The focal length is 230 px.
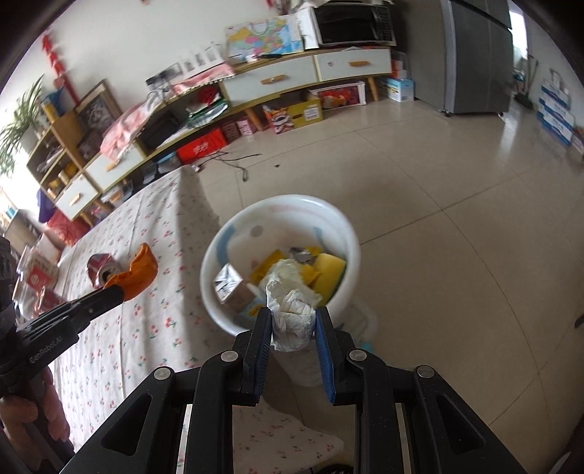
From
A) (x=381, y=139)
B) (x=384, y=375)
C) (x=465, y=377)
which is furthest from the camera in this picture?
(x=381, y=139)

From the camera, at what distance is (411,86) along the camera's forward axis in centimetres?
97.3

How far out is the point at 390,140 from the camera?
82.6cm

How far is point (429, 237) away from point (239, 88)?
104.3cm

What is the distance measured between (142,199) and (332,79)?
3.652ft

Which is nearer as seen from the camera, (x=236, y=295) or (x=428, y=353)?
(x=236, y=295)

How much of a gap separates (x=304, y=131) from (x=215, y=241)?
95.7cm

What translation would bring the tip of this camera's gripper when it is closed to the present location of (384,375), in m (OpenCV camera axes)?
(0.029, 0.003, -0.067)

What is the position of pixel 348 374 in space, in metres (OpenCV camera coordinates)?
(0.019, 0.041, 0.069)

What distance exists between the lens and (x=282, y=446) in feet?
0.650

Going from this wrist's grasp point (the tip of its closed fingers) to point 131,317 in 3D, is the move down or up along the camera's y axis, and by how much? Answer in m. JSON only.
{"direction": "down", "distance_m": 0.043}

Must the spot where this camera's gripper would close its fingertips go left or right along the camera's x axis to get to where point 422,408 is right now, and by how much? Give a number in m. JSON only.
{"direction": "right", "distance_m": 0.037}

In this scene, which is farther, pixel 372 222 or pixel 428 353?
pixel 372 222

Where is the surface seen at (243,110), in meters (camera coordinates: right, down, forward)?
(-0.269, -0.788, 1.007)

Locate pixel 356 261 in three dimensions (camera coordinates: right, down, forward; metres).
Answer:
(0.062, 0.004, 0.215)

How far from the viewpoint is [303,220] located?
31.4 centimetres

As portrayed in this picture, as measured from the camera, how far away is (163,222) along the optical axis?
0.328 meters

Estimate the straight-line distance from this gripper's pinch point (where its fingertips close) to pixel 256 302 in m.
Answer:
0.131

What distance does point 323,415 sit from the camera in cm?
38.4

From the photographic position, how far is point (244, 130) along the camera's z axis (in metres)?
1.108

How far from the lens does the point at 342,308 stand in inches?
7.92

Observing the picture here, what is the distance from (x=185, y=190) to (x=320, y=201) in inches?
11.07

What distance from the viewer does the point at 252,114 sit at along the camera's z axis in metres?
1.015

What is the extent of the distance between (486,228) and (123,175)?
167.5 centimetres

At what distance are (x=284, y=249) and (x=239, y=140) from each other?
3.371 feet

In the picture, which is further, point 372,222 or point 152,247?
point 372,222

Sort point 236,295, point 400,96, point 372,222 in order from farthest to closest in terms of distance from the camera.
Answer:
point 400,96 > point 372,222 > point 236,295
